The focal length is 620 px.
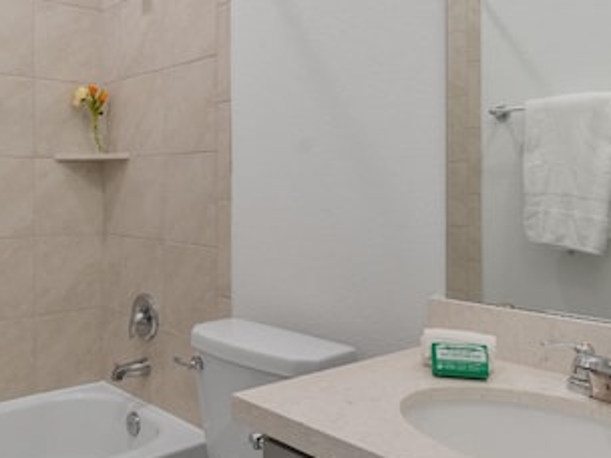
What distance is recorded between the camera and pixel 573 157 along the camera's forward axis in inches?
46.4

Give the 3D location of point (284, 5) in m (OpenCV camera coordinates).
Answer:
(-0.06, -0.59, 1.60)

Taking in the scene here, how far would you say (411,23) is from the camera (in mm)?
1345

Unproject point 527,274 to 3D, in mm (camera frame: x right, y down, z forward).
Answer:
(396, 77, 1237)

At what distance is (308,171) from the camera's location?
1.59 meters

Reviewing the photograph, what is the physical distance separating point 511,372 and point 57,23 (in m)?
1.89

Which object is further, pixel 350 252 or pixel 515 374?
pixel 350 252

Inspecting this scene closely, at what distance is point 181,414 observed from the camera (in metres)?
2.04

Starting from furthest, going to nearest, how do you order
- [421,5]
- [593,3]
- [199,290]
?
[199,290], [421,5], [593,3]

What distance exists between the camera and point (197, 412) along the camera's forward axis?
1990 mm

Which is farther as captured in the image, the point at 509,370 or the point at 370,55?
the point at 370,55

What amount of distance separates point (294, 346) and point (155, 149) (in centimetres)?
92

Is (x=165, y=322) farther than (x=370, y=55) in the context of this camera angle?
Yes

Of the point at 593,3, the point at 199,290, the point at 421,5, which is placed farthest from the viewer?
the point at 199,290

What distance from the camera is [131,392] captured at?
226cm

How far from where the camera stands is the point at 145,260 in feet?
7.09

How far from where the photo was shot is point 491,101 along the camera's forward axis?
49.5 inches

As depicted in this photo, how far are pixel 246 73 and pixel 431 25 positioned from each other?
596mm

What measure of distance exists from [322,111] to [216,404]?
78 cm

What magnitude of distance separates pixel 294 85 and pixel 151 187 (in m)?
0.74

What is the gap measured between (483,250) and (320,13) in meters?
0.68

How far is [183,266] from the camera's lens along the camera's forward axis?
1993mm

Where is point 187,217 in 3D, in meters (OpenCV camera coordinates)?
(-0.38, -0.04, 1.96)
